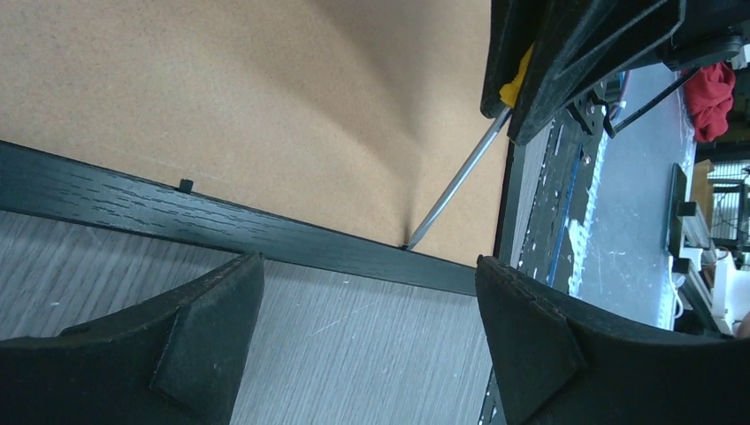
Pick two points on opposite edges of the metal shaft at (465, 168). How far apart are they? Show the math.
True size ≈ 9.1 cm
Opposite edges: (408, 249), (509, 108)
Size in pixels = √((509 - 408)² + (249 - 108)²) = 173 px
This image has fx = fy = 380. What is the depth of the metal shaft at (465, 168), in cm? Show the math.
Depth = focal length × true size / size in pixels = 380 × 9.1 / 173 = 20.0 cm
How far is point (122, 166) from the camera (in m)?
0.130
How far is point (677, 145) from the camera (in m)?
0.703
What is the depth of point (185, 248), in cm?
16.2
